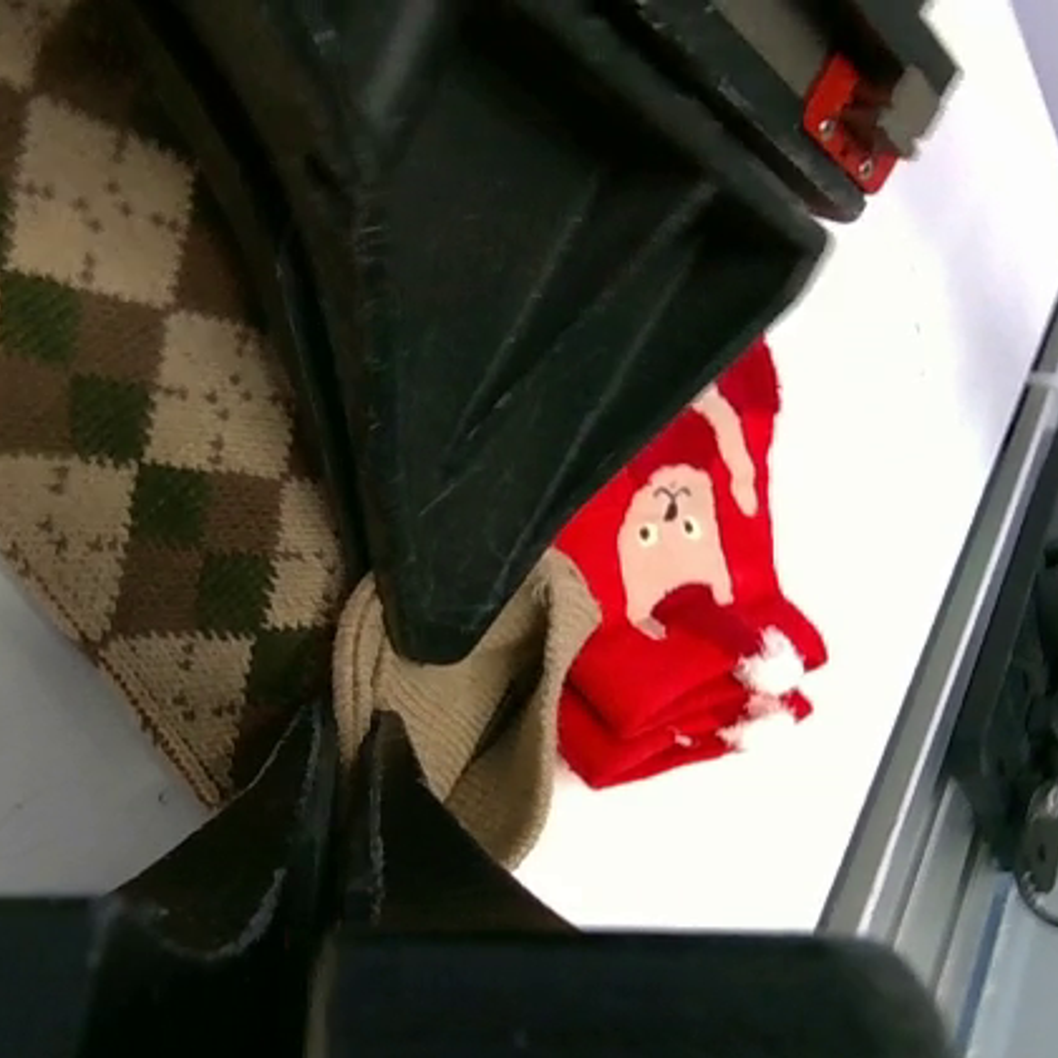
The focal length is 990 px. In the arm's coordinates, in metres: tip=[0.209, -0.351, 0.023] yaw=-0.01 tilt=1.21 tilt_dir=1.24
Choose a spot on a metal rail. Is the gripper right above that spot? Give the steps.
Metal rail: pixel (958, 636)
Where the gripper would land: (315, 732)
Gap right in the picture ≈ 0.253 m
Gap up in the picture ≈ 0.048 m
Picture right, in the arm's axes = (cos(yaw), sin(yaw)) = (cos(-0.01), sin(-0.01)) = (1.000, -0.010)
Picture up, in the arm's axes = (-sin(yaw), cos(yaw)) = (0.010, 1.000)
Move = gap right × picture right + gap up × picture up = 0.253 × (1.000, -0.010) + 0.048 × (0.010, 1.000) = (0.253, 0.045) m
Goal = tip + move = (0.209, -0.351) + (0.253, 0.045) = (0.462, -0.306) m
Length of the move = √(0.253² + 0.045²) = 0.257 m
Lined up (within 0.02 m)? 0.257 ≥ 0.02, so no
